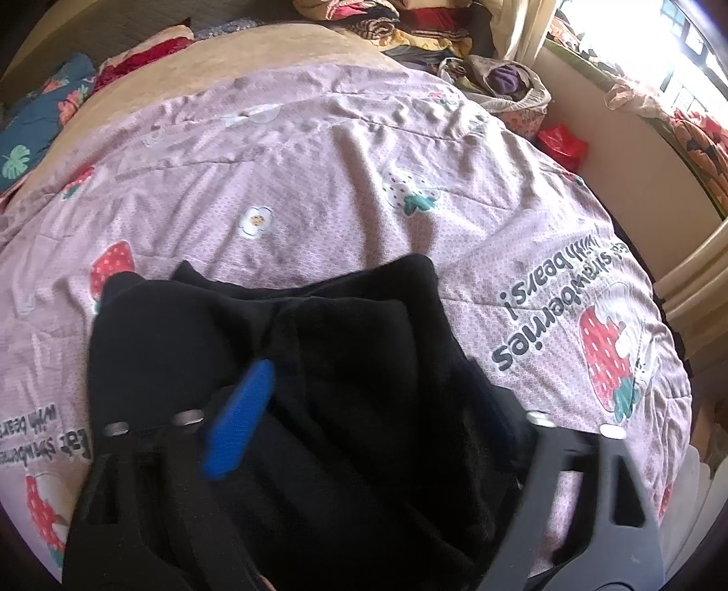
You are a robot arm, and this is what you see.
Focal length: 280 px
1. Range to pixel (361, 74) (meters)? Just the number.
0.369
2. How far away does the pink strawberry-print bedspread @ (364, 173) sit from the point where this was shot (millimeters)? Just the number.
240
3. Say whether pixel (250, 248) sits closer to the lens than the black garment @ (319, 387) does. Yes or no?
No.
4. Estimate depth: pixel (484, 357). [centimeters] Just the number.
17.3
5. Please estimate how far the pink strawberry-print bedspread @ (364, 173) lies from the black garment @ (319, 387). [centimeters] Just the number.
19.1
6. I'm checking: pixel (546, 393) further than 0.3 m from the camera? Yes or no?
No.
